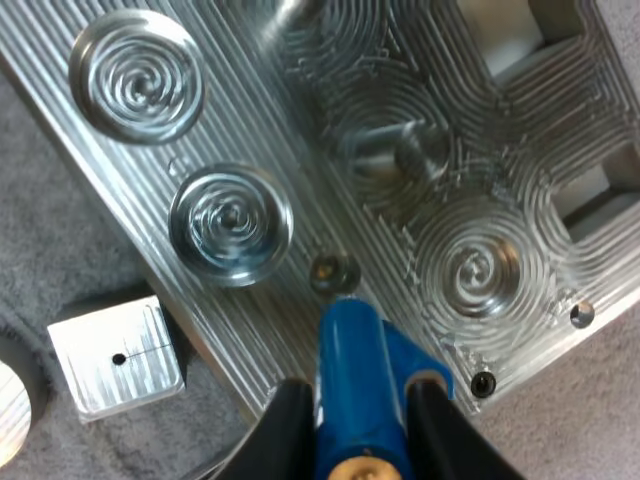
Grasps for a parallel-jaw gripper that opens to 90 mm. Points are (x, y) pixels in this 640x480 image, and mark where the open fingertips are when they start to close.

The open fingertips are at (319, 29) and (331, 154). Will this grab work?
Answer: No

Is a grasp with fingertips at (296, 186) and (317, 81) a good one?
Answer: No

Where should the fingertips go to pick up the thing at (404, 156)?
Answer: [[388, 92], [391, 210]]

